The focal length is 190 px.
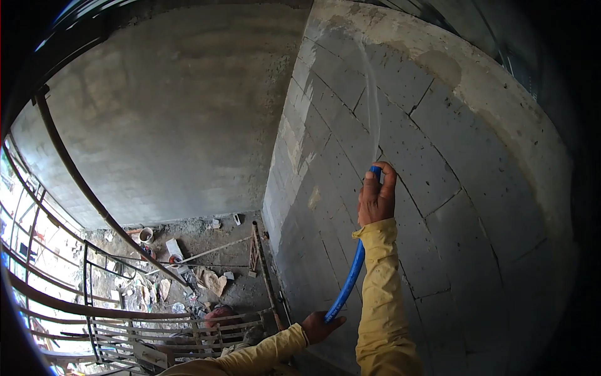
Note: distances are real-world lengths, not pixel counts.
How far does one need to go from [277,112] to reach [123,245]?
3334 millimetres

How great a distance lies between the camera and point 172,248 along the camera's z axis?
2.424 metres

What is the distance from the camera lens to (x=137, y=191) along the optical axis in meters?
1.982

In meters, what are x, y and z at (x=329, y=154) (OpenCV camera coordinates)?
(0.218, -0.256, 1.117)

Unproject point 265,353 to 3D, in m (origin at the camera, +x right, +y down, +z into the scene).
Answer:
(-0.060, 0.345, 0.319)

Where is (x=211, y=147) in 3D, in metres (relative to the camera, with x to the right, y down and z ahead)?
(-0.864, -0.527, 1.888)

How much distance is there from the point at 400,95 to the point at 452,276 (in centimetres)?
68.5

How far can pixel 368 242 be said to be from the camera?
31.0 cm

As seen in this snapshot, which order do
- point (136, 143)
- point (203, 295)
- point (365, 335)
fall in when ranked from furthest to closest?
point (203, 295) > point (136, 143) > point (365, 335)

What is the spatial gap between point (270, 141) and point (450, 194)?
6.190 feet

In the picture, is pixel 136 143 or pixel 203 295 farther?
pixel 203 295

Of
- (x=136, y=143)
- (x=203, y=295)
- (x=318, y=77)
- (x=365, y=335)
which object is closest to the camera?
(x=365, y=335)

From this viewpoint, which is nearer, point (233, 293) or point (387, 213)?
point (387, 213)

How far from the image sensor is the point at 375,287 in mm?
294

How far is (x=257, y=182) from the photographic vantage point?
2587 mm

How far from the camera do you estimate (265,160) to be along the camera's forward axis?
230.6 cm

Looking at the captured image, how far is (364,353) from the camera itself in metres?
0.251

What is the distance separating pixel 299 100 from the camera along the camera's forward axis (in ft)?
4.552

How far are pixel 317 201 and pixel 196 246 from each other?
233.0 centimetres

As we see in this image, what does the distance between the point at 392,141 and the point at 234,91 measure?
1397 mm

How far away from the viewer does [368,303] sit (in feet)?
0.980

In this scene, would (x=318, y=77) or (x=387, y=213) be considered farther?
(x=318, y=77)

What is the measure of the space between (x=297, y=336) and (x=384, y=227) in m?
0.305
